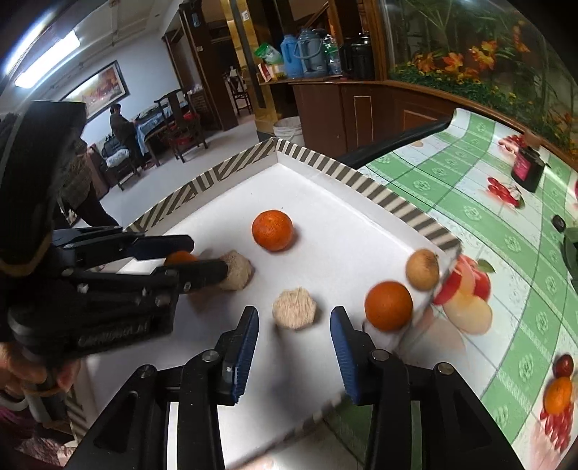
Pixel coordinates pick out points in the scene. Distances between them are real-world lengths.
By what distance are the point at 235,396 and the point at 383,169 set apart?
0.272 m

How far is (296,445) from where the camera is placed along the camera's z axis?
0.315 feet

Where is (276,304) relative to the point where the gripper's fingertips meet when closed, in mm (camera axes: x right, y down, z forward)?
(-10, -7, 5)

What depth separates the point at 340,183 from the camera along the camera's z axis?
0.631ft

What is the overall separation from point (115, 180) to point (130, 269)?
3782 mm

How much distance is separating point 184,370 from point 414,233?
167mm

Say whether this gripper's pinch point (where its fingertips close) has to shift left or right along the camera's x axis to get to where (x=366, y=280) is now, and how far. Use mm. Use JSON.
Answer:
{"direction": "right", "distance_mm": 53}

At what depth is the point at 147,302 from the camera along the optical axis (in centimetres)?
7.9

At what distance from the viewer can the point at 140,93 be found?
2.606 meters

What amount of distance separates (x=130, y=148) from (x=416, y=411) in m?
3.864

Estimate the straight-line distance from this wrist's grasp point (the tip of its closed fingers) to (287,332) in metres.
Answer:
0.017

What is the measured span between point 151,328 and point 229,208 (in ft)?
0.545

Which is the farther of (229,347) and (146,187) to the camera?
(146,187)

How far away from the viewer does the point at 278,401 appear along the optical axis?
113 mm

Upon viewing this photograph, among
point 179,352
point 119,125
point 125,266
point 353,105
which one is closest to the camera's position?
point 179,352

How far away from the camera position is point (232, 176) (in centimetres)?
23.0

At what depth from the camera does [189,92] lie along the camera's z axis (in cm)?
277.8

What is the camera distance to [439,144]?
0.277 metres

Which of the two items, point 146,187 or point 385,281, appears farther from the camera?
point 146,187

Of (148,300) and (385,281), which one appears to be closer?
(148,300)

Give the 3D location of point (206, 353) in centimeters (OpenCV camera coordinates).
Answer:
(-3.2, 3.7, 7.6)

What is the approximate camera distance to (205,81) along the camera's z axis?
235.8 cm

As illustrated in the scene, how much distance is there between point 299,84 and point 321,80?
0.192 metres

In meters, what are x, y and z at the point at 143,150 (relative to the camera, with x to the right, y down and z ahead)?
(-2.235, -1.628, 2.563)

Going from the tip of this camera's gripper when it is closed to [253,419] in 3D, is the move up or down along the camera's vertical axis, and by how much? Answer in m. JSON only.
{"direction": "down", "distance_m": 0.061}

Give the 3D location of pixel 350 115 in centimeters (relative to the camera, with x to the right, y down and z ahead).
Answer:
(35.1, -83.2, 108.5)

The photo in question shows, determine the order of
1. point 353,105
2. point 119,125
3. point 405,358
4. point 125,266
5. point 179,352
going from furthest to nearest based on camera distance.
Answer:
point 119,125 → point 353,105 → point 125,266 → point 179,352 → point 405,358
